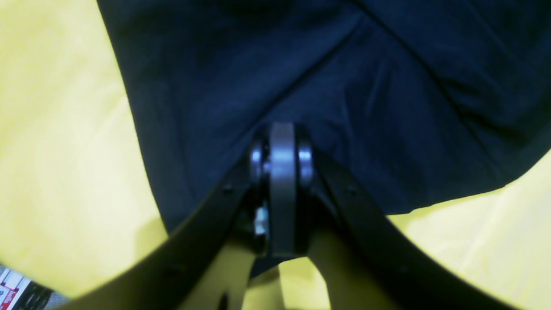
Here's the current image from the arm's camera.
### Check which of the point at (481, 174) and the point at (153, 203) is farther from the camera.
point at (481, 174)

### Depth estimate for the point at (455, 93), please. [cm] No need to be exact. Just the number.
22

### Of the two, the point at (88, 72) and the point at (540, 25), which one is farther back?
point at (540, 25)

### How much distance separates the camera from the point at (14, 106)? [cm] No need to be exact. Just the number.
15

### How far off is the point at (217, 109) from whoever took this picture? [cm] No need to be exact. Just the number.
17

